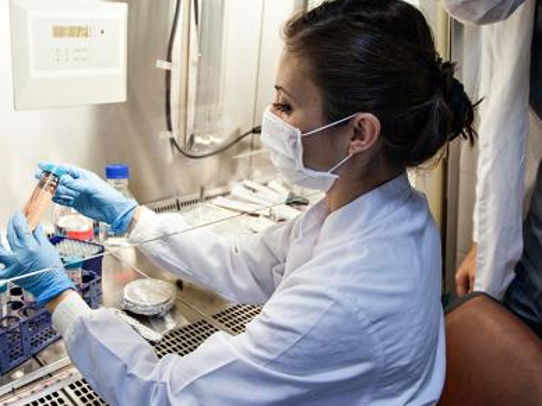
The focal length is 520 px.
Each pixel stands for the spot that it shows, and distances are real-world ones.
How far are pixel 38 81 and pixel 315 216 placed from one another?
733 millimetres

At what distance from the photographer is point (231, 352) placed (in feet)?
2.75

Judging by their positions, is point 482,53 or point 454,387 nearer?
point 454,387

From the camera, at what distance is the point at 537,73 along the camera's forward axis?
1268 mm

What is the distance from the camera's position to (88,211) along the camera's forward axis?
123 cm

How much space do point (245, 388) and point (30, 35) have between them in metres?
0.92

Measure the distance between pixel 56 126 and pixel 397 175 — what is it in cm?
90

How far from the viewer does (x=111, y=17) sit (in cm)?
129

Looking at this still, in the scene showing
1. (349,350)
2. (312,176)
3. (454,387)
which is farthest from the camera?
(454,387)

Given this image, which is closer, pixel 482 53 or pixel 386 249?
pixel 386 249

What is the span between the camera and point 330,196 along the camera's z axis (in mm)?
1059

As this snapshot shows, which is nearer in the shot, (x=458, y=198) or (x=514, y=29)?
(x=514, y=29)

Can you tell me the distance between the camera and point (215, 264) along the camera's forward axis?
1222 millimetres

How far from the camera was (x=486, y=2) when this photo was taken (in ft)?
3.23

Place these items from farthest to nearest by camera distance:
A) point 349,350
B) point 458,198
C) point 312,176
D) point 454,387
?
point 458,198 > point 454,387 > point 312,176 > point 349,350

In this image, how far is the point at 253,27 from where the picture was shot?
5.36 feet

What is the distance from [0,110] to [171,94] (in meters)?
0.47

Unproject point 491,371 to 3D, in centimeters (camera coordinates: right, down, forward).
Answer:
(46, 35, 111)

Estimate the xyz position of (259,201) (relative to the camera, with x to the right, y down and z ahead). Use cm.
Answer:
(-4, -1, 168)

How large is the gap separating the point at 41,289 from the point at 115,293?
0.32m

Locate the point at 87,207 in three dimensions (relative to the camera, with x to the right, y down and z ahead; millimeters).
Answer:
(-436, 8, 1220)

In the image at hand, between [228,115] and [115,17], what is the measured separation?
1.70ft

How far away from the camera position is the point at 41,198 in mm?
1157
